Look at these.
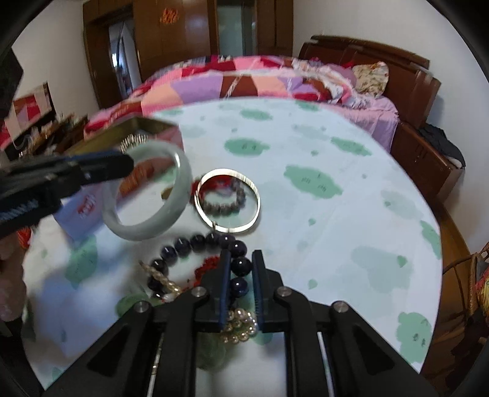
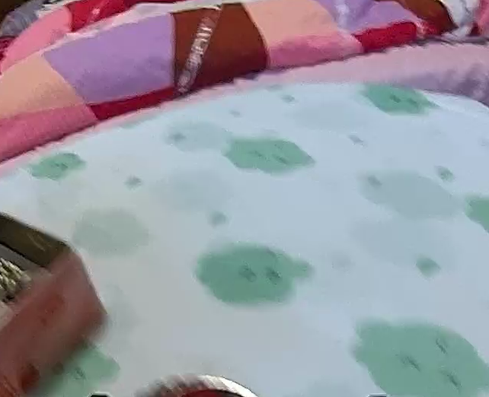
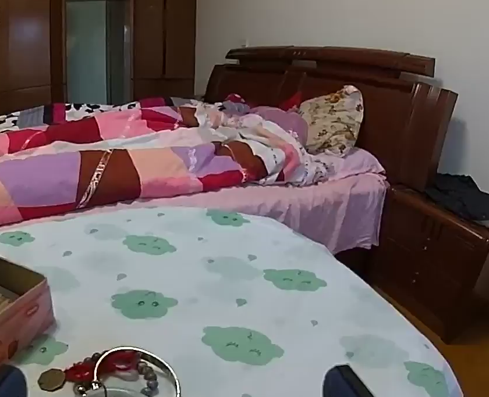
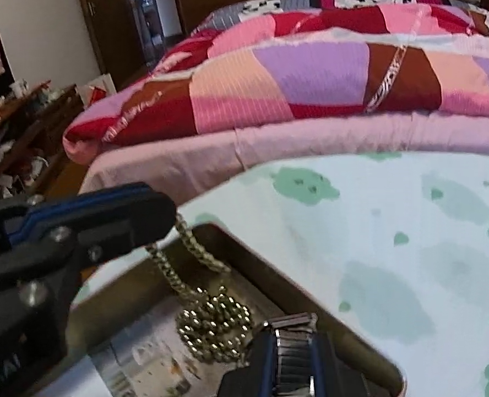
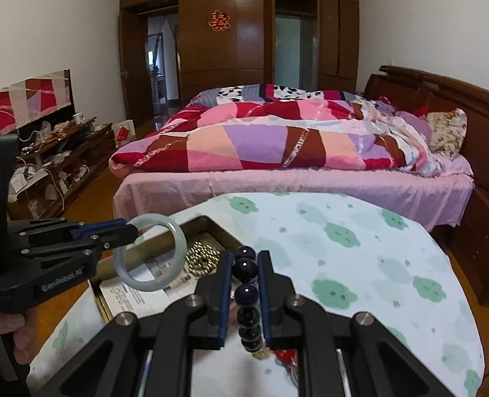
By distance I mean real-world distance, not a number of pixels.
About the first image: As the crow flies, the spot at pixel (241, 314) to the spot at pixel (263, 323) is 5 cm.
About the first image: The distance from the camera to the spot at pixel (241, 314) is 11 cm.
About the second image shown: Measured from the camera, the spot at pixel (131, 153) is 39 cm away.
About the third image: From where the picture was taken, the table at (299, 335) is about 30 cm away.
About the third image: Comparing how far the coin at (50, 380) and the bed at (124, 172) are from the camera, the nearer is the coin.
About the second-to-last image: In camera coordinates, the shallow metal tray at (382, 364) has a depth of 12 cm.
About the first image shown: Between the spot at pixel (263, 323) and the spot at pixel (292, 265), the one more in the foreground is the spot at pixel (263, 323).
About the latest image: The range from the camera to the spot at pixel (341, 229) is 37 cm.
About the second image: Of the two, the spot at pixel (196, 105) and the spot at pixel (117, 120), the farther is the spot at pixel (117, 120).
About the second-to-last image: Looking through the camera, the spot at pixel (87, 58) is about 277 cm away.
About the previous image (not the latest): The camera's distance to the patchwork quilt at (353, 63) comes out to 69 cm.
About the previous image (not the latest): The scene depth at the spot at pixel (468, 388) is 13 cm.
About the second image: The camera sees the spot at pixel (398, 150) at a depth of 33 cm.
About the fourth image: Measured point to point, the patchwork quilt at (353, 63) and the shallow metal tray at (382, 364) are 70 cm apart.
